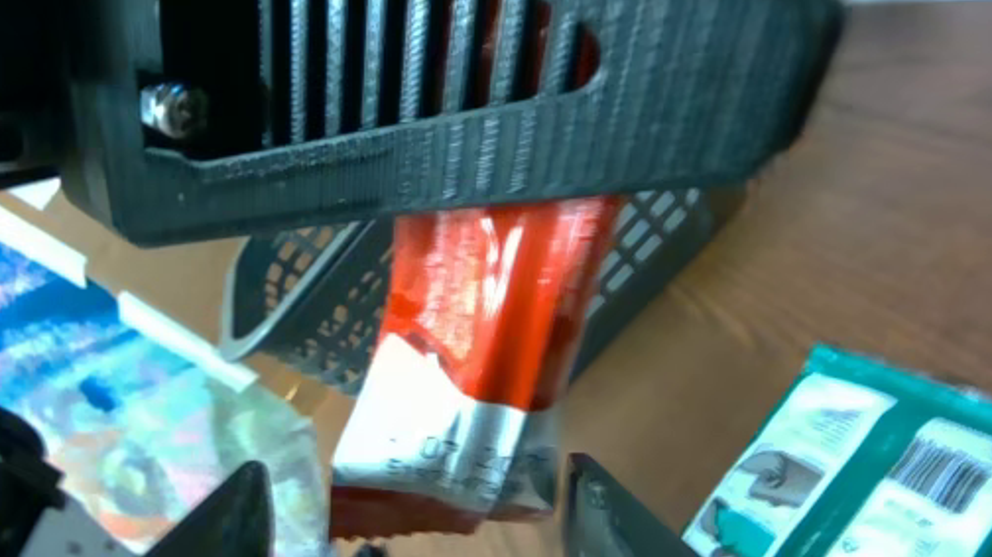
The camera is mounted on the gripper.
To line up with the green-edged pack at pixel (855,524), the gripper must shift right.
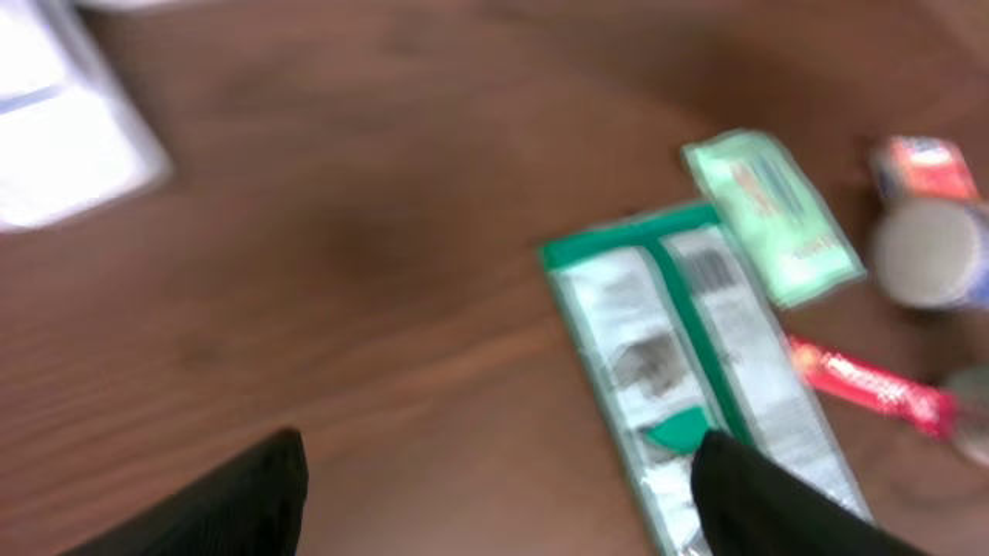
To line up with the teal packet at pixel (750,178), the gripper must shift right.
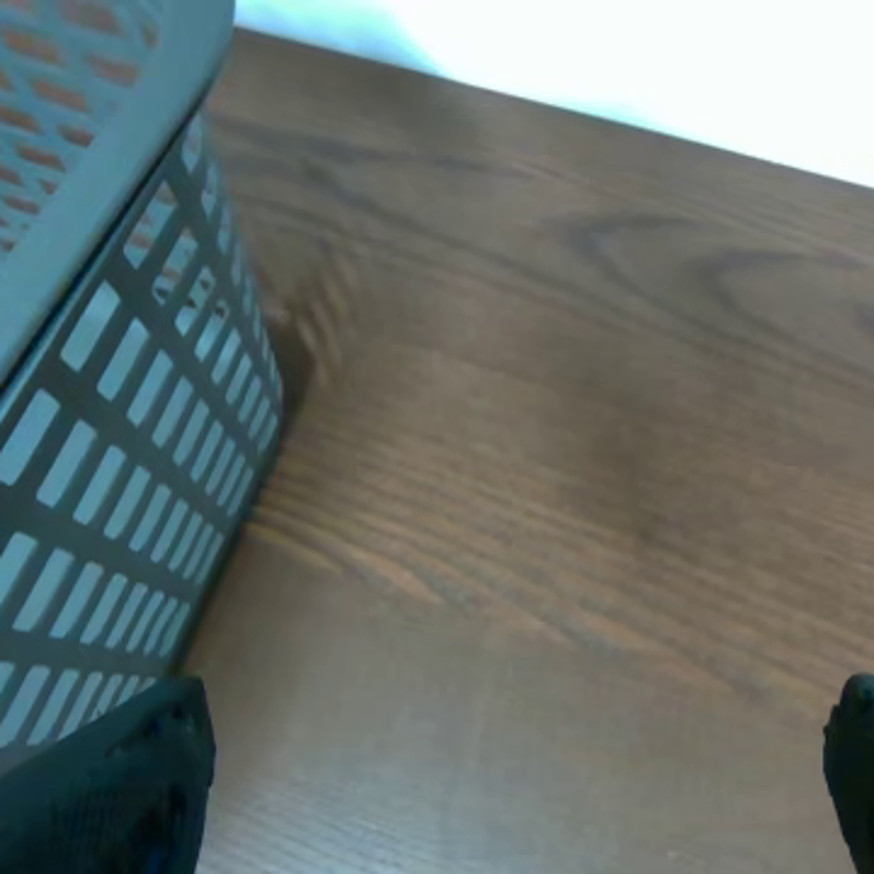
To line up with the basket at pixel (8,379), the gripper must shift left.
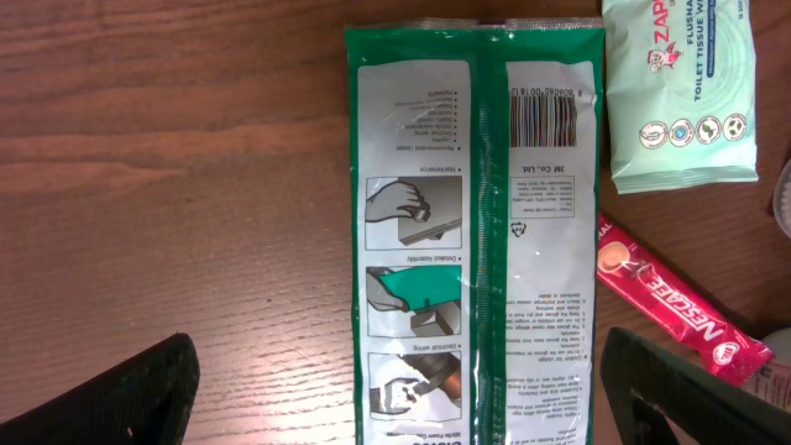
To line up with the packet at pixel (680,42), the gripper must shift right.
